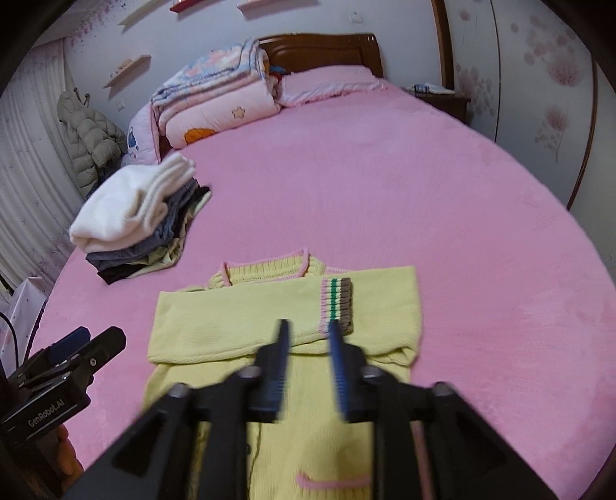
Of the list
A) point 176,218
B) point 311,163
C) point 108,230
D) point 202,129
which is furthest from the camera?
point 202,129

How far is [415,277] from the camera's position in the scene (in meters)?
0.27

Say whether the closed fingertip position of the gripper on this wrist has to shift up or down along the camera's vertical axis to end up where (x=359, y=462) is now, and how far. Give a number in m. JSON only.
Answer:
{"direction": "down", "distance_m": 0.138}

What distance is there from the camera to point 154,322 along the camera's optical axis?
0.963 feet

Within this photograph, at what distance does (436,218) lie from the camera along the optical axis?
13.20 inches

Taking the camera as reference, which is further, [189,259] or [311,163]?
[311,163]

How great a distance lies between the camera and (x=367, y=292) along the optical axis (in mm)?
268

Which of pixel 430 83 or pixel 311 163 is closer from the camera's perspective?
pixel 311 163

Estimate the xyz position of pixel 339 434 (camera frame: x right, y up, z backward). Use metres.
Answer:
(0.028, -0.155, -0.174)

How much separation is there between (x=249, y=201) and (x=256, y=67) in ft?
2.95

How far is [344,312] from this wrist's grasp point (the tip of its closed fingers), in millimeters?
135

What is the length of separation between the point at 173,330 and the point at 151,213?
23.1cm

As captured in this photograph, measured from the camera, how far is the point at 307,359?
0.776 feet

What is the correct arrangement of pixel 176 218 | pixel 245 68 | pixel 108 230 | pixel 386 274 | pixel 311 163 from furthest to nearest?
pixel 245 68
pixel 311 163
pixel 176 218
pixel 108 230
pixel 386 274

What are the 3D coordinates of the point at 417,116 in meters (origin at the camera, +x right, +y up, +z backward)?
(0.401, 0.554, -0.681)

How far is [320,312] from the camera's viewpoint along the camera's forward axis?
26.6cm

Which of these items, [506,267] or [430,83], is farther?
[430,83]

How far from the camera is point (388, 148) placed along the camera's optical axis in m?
0.53

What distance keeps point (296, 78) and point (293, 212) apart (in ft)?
4.32

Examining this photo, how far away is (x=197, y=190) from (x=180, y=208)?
9.1 centimetres

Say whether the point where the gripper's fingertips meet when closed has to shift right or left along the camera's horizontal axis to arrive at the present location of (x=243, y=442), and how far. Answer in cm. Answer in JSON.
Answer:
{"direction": "left", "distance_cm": 1.8}

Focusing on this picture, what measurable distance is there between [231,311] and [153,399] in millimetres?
166

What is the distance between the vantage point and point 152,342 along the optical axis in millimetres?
272

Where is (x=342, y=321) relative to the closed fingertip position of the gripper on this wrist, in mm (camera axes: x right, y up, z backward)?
(34, -24, -120)

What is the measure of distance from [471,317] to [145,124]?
1496 millimetres

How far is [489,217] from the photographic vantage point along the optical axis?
1.010ft

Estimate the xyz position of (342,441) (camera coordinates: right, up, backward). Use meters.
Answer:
(0.031, -0.160, -0.169)
